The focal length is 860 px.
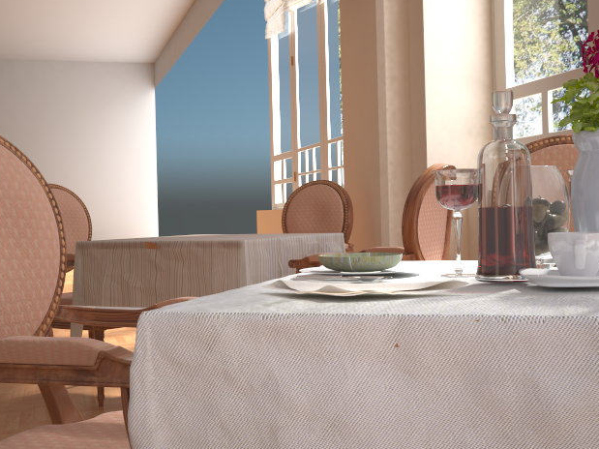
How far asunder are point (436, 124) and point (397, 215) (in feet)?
1.56

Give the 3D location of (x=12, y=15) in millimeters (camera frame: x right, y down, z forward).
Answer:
(-4552, -3305, 13610)

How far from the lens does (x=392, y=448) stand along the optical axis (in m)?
0.73

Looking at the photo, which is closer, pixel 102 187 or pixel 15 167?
pixel 15 167

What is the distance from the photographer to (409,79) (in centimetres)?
411

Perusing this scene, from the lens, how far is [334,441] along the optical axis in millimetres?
742

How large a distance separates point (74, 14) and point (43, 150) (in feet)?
15.2

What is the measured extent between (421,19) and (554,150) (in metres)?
2.17

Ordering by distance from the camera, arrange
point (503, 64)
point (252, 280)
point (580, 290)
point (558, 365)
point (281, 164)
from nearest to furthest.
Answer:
point (558, 365) → point (580, 290) → point (252, 280) → point (503, 64) → point (281, 164)

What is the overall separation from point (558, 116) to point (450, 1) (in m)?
0.83

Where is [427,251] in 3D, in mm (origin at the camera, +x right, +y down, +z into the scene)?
(449, 93, 3012)

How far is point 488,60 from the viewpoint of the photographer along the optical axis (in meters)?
4.04

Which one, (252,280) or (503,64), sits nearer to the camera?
(252,280)

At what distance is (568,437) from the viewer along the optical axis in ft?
2.25

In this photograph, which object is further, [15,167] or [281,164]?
[281,164]

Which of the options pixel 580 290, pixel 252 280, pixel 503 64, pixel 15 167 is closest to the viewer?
pixel 580 290

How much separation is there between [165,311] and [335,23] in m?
5.71

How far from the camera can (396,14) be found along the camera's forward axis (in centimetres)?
410

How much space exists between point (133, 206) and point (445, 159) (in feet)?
47.9

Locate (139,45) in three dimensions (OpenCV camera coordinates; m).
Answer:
(-3.02, -3.38, 16.22)

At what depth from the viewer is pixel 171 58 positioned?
15.4 metres

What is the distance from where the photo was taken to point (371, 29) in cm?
418

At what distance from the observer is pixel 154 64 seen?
18045 mm
